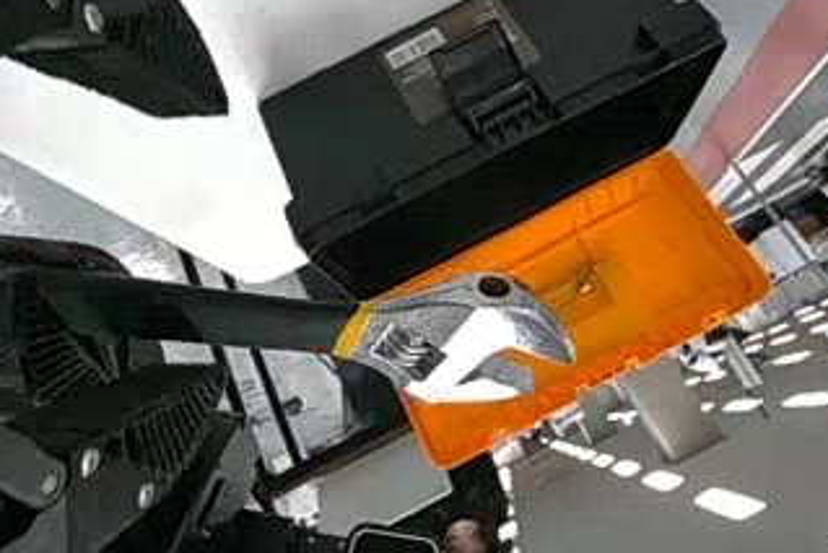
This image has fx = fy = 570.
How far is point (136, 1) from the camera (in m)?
0.143
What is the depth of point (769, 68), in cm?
322.7
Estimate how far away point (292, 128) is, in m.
0.442
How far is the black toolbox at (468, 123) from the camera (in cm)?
41.9
